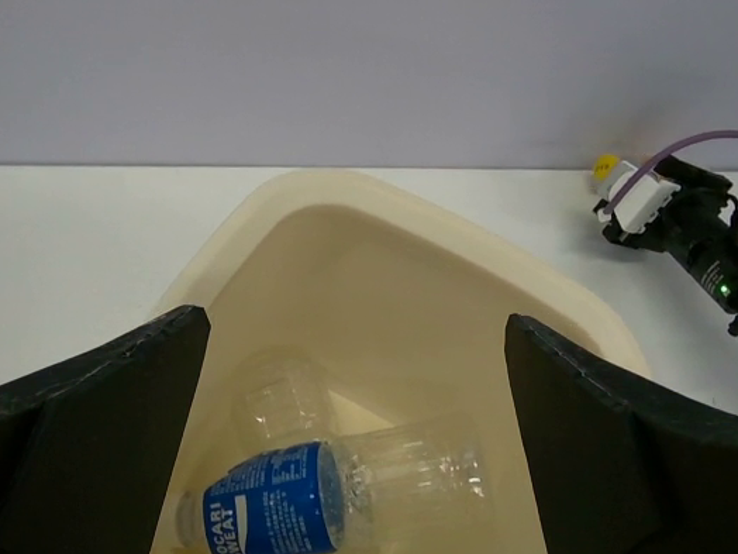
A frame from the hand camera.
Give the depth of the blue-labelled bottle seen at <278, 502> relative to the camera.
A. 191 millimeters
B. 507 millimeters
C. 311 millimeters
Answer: C.
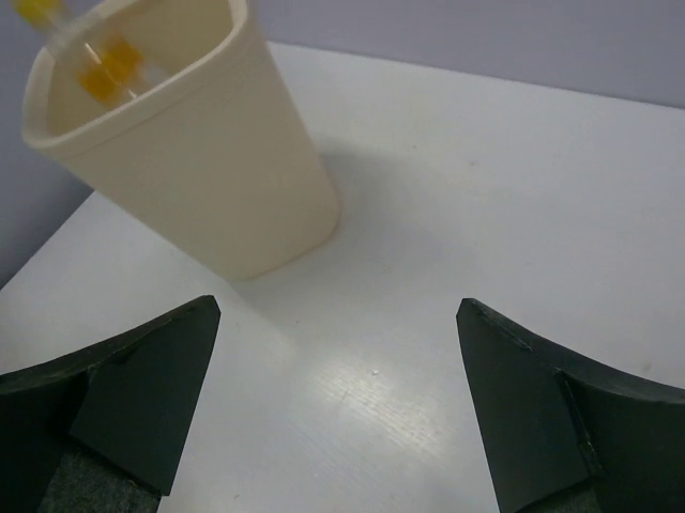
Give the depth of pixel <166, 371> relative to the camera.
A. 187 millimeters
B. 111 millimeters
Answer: B.
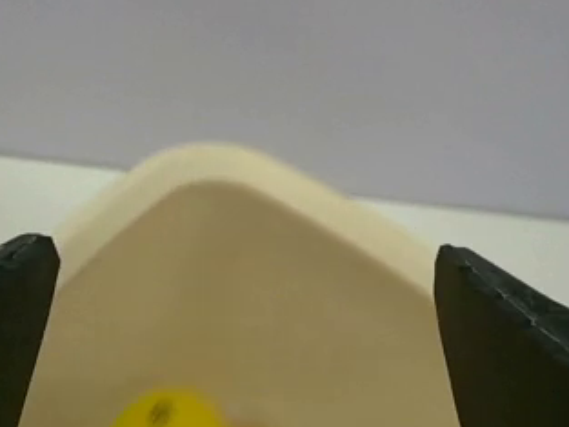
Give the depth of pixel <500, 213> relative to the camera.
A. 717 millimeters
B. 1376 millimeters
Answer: A.
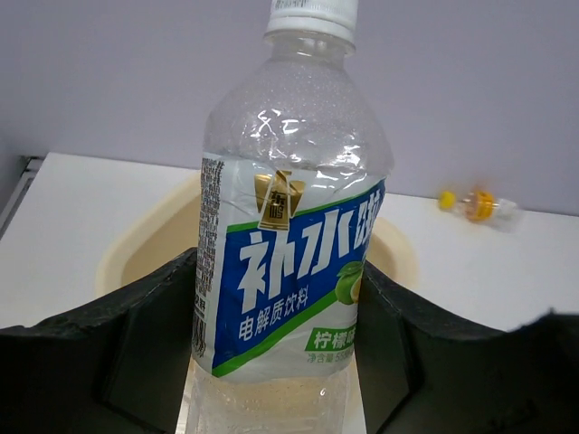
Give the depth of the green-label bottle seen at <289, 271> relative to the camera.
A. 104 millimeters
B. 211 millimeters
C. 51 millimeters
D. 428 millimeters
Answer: A.
